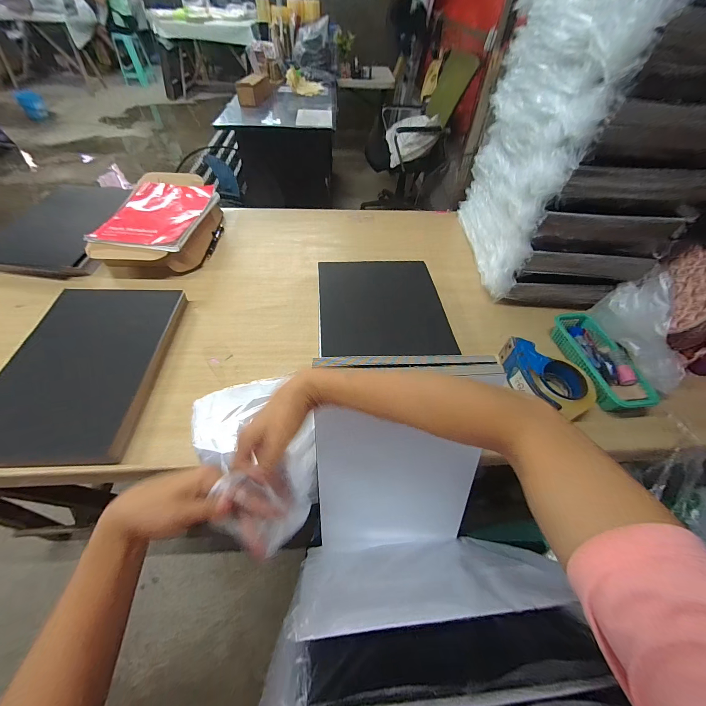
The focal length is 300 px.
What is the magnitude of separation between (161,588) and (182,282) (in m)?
1.154

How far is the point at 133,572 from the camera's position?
11.03 inches

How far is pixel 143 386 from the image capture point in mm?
562

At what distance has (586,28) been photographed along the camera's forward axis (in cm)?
46.9

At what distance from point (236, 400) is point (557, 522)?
46.7 cm

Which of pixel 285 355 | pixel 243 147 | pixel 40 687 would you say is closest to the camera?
pixel 40 687

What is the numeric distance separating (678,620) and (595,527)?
0.059 metres

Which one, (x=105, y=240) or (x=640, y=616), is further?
(x=105, y=240)

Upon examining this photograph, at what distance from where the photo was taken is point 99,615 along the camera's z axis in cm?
25.3

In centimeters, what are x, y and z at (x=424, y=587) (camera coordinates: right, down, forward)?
(7.1, 23.1, 29.7)

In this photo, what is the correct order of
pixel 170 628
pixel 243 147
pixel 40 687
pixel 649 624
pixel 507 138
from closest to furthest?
pixel 649 624, pixel 40 687, pixel 507 138, pixel 170 628, pixel 243 147

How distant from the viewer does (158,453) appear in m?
0.496

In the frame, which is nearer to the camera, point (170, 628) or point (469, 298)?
point (469, 298)

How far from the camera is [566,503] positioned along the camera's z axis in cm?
22.8

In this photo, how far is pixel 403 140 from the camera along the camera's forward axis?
239.4cm

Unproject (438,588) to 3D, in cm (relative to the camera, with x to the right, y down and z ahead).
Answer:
(8.2, 22.7, 29.0)

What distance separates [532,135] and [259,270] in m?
0.685

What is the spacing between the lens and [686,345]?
64.7 cm

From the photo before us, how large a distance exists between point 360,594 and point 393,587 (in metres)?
0.040

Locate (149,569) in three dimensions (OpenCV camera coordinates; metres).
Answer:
(-0.767, 0.816, 1.132)

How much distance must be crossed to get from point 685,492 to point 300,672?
74.4cm

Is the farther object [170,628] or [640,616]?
[170,628]

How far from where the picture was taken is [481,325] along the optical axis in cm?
69.7
